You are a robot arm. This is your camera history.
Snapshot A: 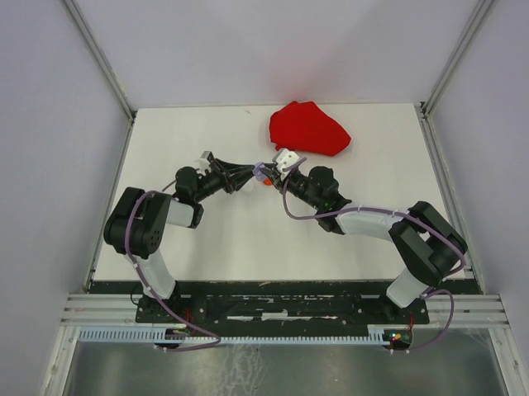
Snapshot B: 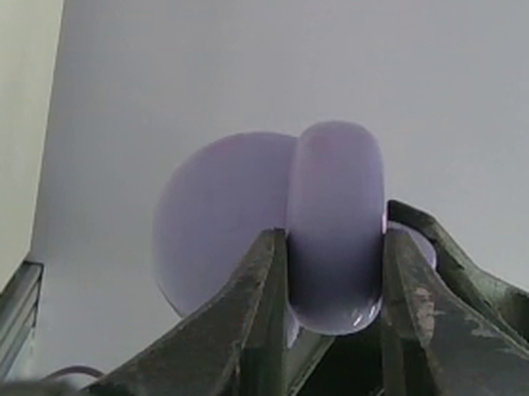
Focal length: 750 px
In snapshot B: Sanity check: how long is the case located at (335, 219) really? 1.7 inches end to end.
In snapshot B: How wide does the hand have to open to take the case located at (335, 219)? It's about 0.7 inches across.
